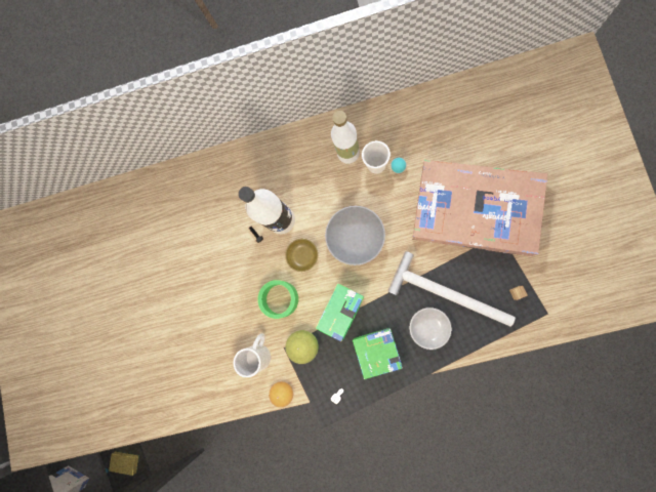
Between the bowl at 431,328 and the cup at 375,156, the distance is forty-six centimetres.
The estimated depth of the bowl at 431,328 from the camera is one hundred six centimetres.
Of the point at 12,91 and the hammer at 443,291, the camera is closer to the hammer at 443,291.
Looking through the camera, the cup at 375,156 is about one hundred thirteen centimetres away.
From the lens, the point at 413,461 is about one hundred sixty-seven centimetres away.
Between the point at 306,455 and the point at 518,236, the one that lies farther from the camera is the point at 306,455.
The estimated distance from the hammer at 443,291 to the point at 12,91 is two hundred twenty-nine centimetres.
